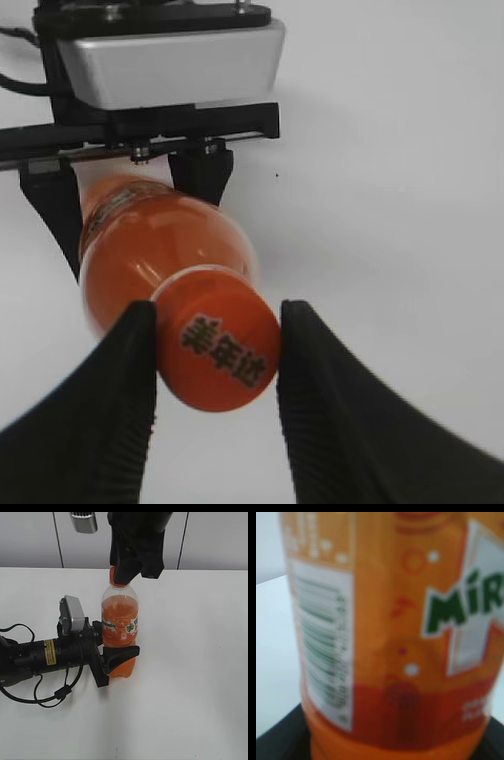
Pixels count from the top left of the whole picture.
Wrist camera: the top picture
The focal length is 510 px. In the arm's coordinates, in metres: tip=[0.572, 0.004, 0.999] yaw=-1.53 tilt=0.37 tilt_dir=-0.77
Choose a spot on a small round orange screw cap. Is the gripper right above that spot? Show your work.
Small round orange screw cap: pixel (220, 352)
Spot straight below the gripper: (220, 340)
Error right in the picture ≈ -0.002 m
Error up in the picture ≈ 0.000 m
Picture right, in the arm's axes = (cos(yaw), sin(yaw)) = (cos(-1.53), sin(-1.53)) = (0.041, -0.999)
Picture up, in the arm's axes = (-sin(yaw), cos(yaw)) = (0.999, 0.041)
Move = error right × picture right + error up × picture up = -0.002 × (0.041, -0.999) + 0.000 × (0.999, 0.041) = (0.000, 0.002) m
New position = tip + move = (0.572, 0.004) + (0.000, 0.002) = (0.572, 0.006) m
Distance to move = √(0.000² + 0.002²) = 0.002 m
Lined up (within 0.02 m)? 0.002 < 0.02, so yes
